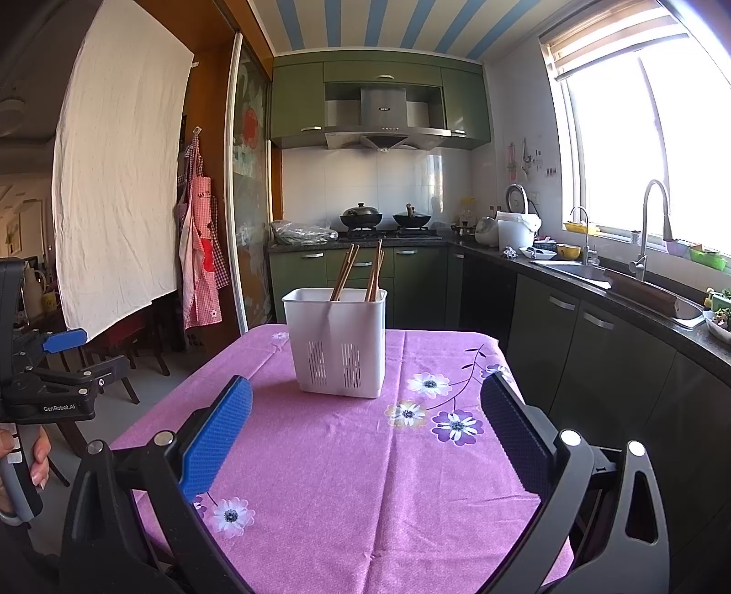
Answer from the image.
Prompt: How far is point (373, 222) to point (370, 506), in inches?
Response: Around 78.6 inches

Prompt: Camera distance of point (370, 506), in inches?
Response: Around 9.1 inches

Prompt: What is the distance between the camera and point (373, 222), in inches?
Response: Around 81.0 inches

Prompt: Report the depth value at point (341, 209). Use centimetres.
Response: Around 232.1 centimetres

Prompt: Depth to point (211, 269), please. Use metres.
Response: Around 1.274 metres

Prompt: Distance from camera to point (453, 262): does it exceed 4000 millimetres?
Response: No

